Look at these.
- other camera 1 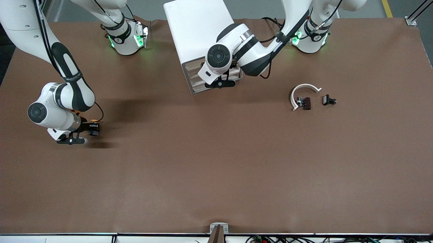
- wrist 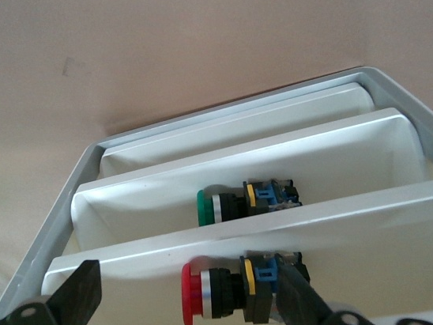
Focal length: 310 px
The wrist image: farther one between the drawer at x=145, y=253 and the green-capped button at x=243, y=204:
green-capped button
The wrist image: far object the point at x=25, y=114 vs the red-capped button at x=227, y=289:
point at x=25, y=114
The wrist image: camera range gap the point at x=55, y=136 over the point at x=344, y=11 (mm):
75
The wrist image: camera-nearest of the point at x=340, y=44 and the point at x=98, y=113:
point at x=340, y=44
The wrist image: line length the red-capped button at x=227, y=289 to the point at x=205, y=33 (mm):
201
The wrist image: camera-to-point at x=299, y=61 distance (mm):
273
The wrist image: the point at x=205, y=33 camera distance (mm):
259
